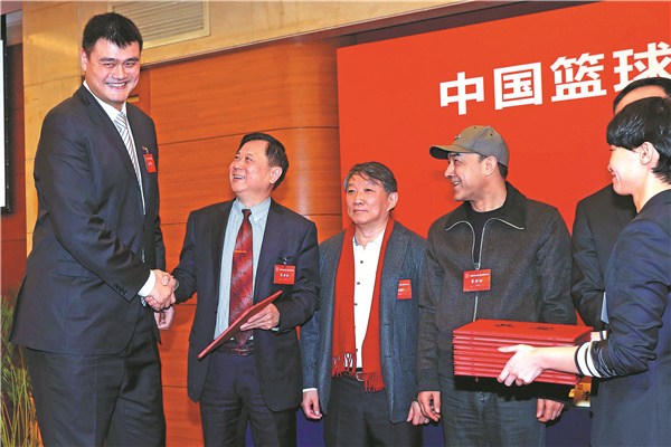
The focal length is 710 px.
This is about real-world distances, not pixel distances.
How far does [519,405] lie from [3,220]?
17.5 ft

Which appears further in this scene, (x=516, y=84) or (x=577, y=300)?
(x=516, y=84)

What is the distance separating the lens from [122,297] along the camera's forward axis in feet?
7.80

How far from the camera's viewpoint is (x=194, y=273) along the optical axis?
3.18 metres

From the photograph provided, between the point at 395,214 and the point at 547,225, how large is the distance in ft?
5.85

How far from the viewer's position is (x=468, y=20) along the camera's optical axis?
4.61 meters

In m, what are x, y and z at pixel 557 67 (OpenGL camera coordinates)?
(1.26, 0.89, -4.04)

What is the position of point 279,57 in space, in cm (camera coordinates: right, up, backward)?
(-40, 118, -503)

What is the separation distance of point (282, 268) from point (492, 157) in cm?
101

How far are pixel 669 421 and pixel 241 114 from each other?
390cm

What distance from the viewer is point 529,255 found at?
280 centimetres

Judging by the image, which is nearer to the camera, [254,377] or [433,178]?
[254,377]

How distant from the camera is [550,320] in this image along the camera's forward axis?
2.75 meters

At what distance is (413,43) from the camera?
4508 millimetres

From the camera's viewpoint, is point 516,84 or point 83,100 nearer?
point 83,100

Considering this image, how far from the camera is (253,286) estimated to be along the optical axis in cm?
306

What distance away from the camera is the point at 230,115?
5203 mm

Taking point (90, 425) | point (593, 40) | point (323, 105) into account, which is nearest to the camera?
point (90, 425)

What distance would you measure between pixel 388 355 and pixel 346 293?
0.34 m

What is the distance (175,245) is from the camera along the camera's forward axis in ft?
17.7

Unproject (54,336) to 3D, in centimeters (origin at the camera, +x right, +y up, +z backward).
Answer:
(-89, -36, -225)

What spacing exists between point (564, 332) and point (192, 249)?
1.74 m

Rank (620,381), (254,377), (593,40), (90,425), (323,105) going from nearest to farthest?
(620,381) < (90,425) < (254,377) < (593,40) < (323,105)
